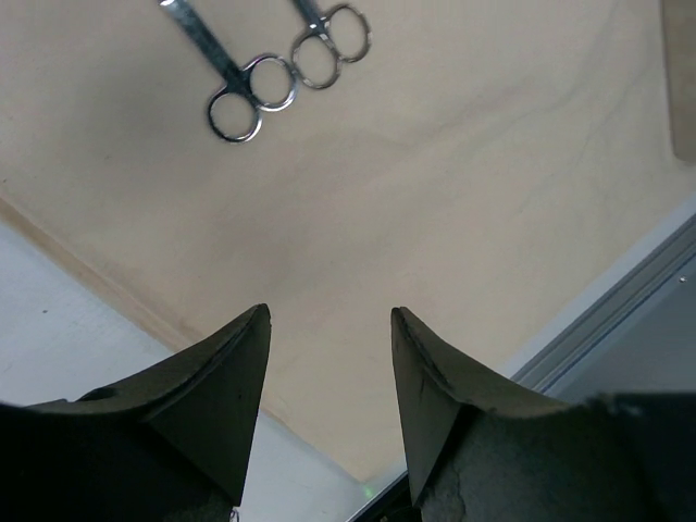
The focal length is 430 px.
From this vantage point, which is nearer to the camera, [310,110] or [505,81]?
[310,110]

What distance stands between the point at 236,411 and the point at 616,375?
0.564 m

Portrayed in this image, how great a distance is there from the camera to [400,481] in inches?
16.83

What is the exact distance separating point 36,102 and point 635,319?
1.885 ft

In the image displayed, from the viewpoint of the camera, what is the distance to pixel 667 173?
15.62 inches

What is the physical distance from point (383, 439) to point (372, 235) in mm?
198

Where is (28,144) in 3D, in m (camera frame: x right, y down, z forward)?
(-0.143, -0.055, 0.190)

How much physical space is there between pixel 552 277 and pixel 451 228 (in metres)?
0.140

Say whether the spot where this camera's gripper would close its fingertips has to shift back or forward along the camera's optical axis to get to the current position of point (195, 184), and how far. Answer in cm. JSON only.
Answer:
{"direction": "forward", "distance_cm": 7.9}

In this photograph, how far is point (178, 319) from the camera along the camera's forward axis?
0.831 feet

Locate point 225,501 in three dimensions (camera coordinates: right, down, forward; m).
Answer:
(-0.028, 0.054, 0.098)

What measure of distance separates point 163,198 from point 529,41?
0.249 meters

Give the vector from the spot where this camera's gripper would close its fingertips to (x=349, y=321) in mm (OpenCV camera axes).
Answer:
(8, 23, 160)

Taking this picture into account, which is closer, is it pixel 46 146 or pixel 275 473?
pixel 46 146

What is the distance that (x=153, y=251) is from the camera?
232mm

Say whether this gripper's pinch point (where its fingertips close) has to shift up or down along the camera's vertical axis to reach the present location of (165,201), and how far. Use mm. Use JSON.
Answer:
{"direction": "up", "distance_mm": 51}

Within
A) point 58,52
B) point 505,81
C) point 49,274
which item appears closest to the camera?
point 58,52

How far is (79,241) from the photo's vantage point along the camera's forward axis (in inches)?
8.44

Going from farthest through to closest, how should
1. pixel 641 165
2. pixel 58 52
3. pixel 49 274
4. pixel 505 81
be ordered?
1. pixel 641 165
2. pixel 505 81
3. pixel 49 274
4. pixel 58 52

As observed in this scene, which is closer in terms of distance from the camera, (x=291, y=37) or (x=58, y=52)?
(x=58, y=52)

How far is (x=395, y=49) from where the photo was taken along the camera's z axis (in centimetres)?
24.4

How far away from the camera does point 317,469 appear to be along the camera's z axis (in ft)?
1.194

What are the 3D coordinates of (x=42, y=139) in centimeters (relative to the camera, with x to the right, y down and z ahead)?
(-13.7, -5.7, 19.2)

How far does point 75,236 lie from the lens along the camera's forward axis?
21.3cm

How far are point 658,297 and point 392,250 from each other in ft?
1.261

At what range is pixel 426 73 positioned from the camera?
0.846 ft

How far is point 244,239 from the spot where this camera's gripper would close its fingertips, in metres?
0.120
